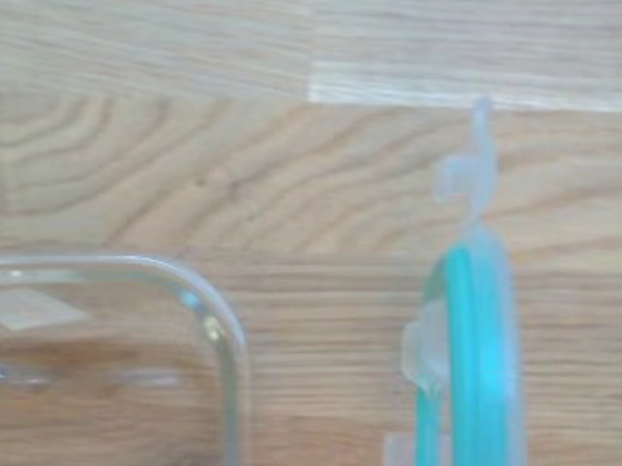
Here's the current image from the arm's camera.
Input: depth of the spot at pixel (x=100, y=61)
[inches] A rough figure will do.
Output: 15 in
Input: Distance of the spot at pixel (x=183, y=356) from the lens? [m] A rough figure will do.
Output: 0.35 m
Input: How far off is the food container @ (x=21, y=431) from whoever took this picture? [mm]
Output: 350 mm
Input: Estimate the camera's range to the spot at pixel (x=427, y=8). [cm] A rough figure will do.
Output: 37 cm
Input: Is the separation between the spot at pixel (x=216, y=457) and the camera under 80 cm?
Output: yes
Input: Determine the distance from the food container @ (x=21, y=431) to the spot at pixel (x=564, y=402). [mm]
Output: 168 mm
